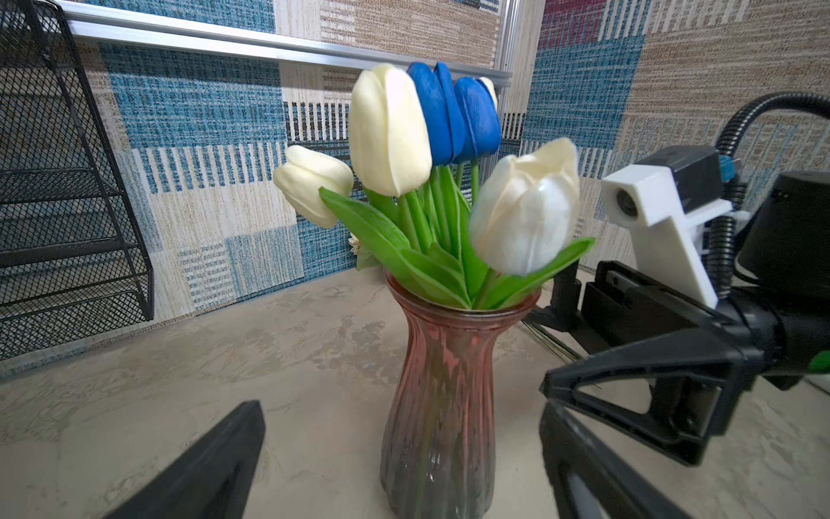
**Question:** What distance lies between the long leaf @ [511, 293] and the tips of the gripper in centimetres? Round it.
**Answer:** 8 cm

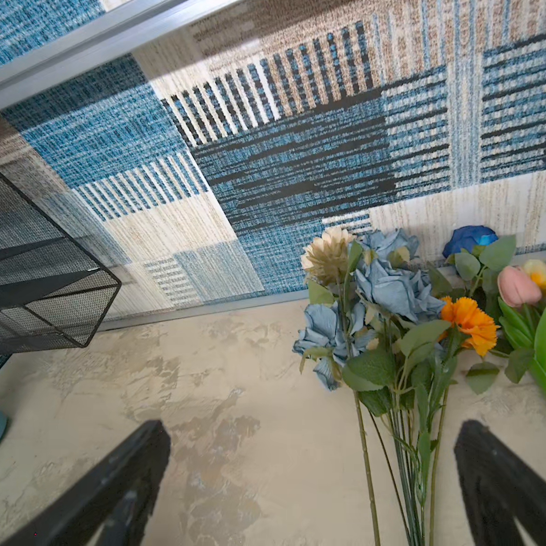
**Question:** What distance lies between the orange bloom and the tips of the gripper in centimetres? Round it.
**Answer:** 27 cm

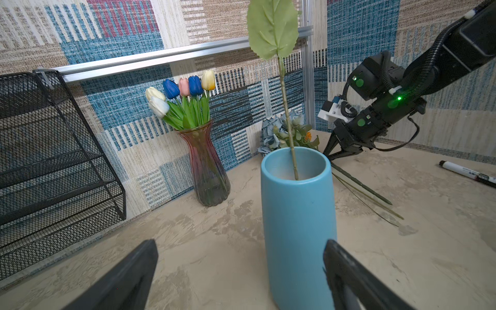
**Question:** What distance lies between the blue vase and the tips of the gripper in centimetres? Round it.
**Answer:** 9 cm

